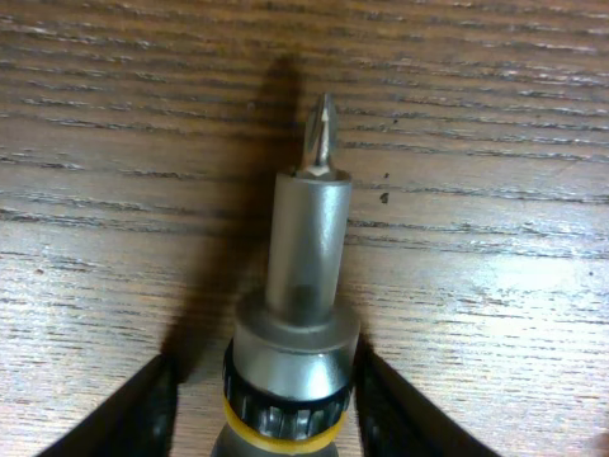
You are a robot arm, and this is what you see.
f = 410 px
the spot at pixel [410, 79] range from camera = 0.068 m.
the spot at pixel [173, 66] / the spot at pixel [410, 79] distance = 0.039 m.
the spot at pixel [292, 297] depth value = 0.067 m.
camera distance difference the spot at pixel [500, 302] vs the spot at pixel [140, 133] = 0.021 m.
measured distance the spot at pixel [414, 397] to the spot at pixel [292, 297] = 0.028 m.
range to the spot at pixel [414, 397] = 0.072 m.
